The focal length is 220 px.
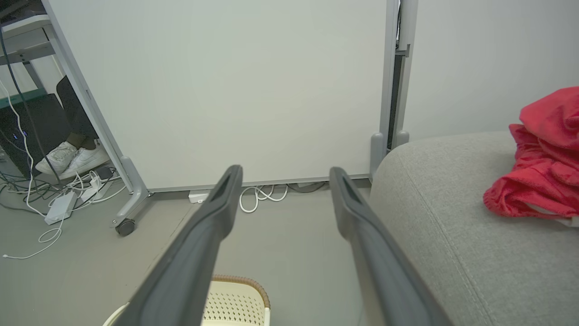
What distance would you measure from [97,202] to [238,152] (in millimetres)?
821

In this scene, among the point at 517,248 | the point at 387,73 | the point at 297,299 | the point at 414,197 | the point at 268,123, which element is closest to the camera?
the point at 517,248

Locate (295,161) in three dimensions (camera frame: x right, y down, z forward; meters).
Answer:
(0.027, -0.003, 0.816)

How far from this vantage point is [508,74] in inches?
23.88

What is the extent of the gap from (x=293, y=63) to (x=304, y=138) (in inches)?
9.53

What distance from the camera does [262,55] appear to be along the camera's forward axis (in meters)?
0.639

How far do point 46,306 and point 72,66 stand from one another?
75.5 centimetres

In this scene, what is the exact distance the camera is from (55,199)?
107.8cm

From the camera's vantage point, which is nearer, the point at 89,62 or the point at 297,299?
the point at 297,299

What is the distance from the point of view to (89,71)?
700 mm

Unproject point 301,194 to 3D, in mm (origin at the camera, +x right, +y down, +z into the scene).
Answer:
(53, 132, 894)

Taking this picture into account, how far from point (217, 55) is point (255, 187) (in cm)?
52.5

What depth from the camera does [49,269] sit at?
0.724 metres

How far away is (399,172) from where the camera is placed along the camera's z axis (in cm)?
40.1

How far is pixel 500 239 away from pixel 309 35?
0.599 meters

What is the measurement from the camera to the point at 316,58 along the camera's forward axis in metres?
0.634

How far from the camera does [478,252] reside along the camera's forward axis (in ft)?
0.735

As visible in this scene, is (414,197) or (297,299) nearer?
(414,197)

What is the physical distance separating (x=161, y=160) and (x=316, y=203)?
62.5 cm

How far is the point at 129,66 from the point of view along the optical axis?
0.683 meters

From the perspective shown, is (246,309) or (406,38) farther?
(406,38)

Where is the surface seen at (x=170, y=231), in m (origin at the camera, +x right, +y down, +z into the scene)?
(-0.436, 0.256, 0.813)

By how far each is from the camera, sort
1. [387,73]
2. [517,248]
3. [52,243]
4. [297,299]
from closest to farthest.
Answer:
1. [517,248]
2. [297,299]
3. [387,73]
4. [52,243]
